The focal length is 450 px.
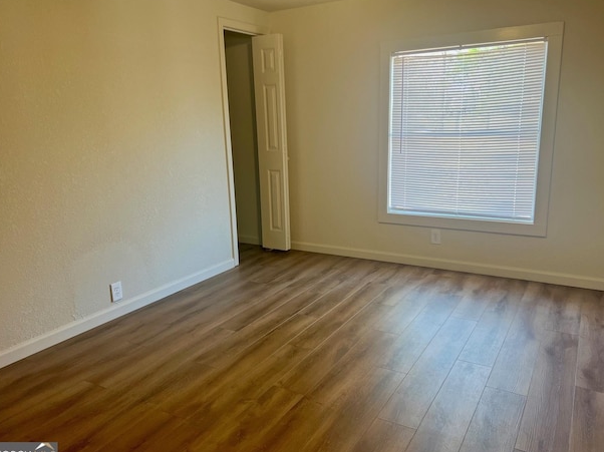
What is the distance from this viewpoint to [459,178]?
12.8ft

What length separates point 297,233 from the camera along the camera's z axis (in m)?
4.91

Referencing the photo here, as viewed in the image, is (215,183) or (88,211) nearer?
(88,211)

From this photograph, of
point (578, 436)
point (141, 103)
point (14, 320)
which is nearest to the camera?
point (578, 436)

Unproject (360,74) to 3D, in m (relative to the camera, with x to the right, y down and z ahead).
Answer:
(0.55, -1.42, 4.16)

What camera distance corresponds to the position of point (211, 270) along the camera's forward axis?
4096 millimetres

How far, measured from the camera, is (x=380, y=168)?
13.9ft

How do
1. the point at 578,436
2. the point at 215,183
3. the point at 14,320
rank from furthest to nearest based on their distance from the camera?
the point at 215,183, the point at 14,320, the point at 578,436

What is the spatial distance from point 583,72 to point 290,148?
2.66 metres

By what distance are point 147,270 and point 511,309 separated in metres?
2.73

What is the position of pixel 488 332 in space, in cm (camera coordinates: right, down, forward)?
(120, 69, 286)

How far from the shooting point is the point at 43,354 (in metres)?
2.74

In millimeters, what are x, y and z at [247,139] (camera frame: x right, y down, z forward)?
(-611, -966, 4987)

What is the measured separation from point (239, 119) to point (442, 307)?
3.04 meters

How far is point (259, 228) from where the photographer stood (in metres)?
5.11

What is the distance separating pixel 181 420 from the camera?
2.08m

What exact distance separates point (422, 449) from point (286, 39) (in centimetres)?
391

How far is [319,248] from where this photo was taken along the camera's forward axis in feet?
15.7

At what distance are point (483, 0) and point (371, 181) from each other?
176 cm

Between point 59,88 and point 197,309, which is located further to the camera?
point 197,309

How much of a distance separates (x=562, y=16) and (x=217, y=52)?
274 cm

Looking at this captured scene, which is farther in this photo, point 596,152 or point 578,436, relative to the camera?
point 596,152

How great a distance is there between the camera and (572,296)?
134 inches
